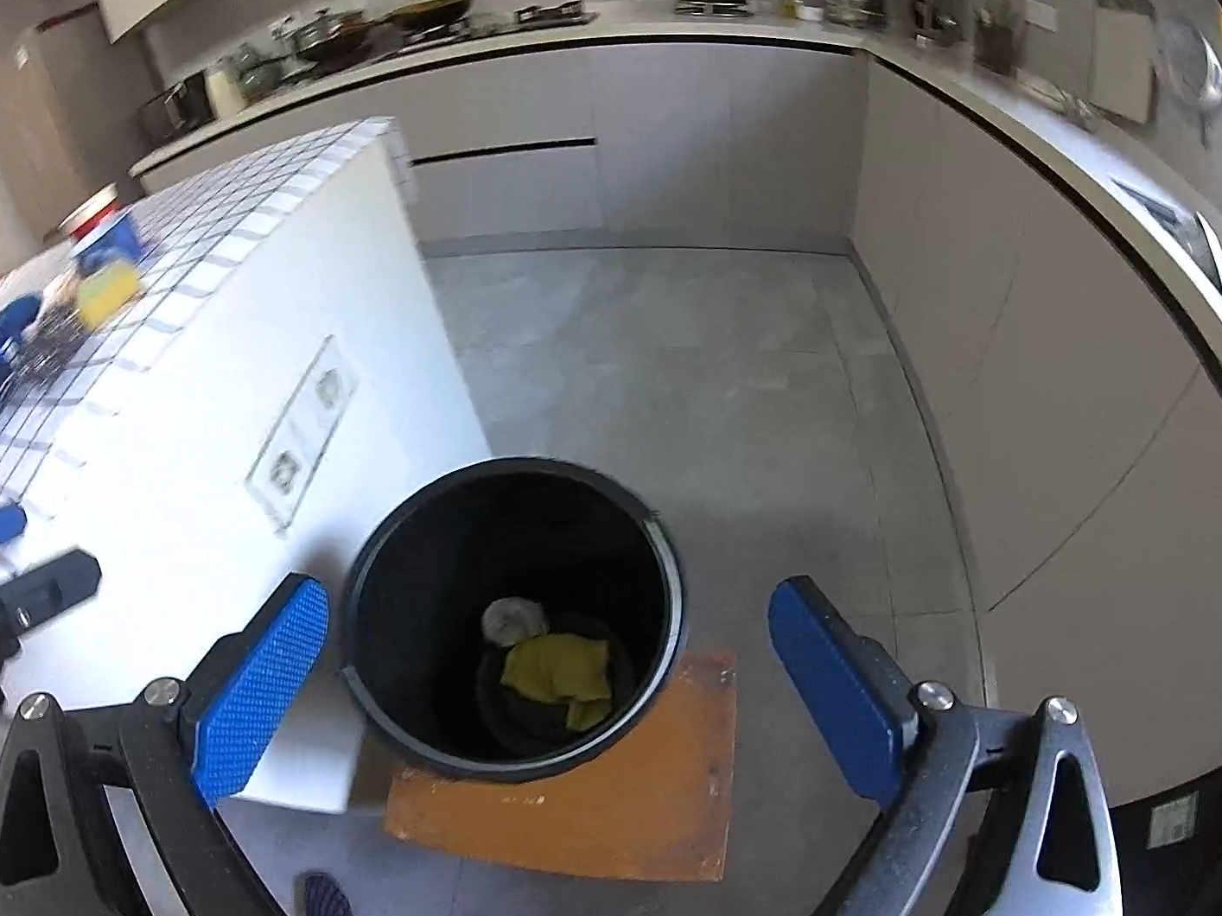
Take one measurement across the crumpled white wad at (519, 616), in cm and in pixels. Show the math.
Real size ≈ 6.6 cm
Opposite edges: (482, 632), (542, 608)
Apparent size = √((542 − 482)² + (632 − 608)²) = 65 px
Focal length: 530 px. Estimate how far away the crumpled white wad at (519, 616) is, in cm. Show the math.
Depth = focal length × real size / apparent size = 530 × 6.6 / 65 = 53.8 cm
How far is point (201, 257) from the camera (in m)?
0.347
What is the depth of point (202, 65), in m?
1.790
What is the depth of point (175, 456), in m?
0.308
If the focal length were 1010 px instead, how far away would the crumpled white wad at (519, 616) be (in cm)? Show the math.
Depth = focal length × real size / apparent size = 1010 × 6.6 / 65 = 102.6 cm
